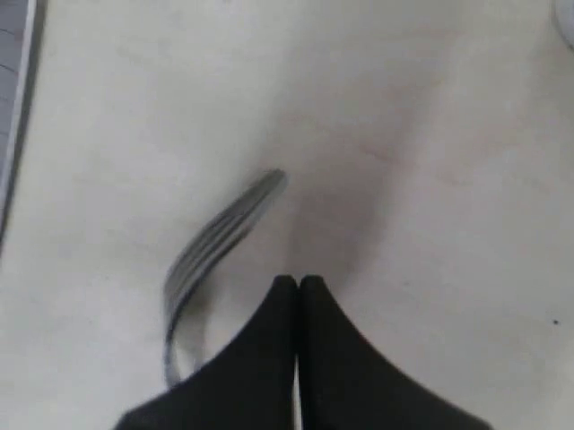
I'm wondering how far the fork at x=215, y=237 is from pixel x=552, y=219. Use inches. Roughly is fine. -> 4 inches.
Estimate the camera's range to pixel x=408, y=192. Use inches. Roughly is fine. -> 5 inches.
Please determine how far apart pixel x=408, y=192 and pixel x=206, y=55 are. Use inches. Roughly is fine. -> 3 inches.
Give the depth of the fork at x=215, y=237 relative to the camera. Use inches. Roughly is fine. -> 5 inches.
What's the range from the camera to pixel x=206, y=55? Use inches. Roughly is fine. -> 5 inches.
